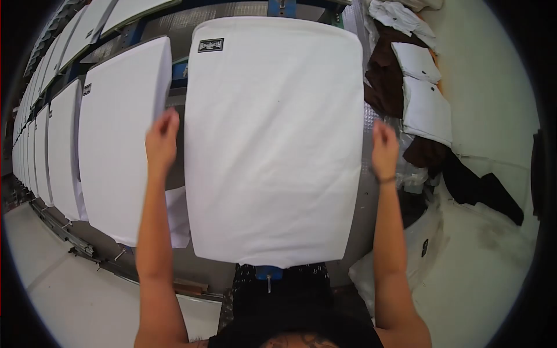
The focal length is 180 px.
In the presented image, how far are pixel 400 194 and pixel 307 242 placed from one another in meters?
1.17

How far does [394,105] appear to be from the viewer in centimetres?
103.6

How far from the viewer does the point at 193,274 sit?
53.44 inches

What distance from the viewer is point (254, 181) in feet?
1.24

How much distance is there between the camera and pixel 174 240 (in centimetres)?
44.7

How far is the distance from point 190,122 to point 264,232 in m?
0.30

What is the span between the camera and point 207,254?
0.41m

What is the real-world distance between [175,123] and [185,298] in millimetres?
1882

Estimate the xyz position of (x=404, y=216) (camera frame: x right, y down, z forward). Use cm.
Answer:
(100.2, 32.1, 106.3)

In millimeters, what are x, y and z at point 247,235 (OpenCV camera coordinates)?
(-60, 144, 402)

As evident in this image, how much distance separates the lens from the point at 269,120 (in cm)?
35.7

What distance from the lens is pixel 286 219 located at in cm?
39.8

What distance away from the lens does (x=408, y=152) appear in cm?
116.0

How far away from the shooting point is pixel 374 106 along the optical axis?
1.16 meters

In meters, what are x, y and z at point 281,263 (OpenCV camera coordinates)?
(0.020, 0.231, 0.425)

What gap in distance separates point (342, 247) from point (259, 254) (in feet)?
0.73
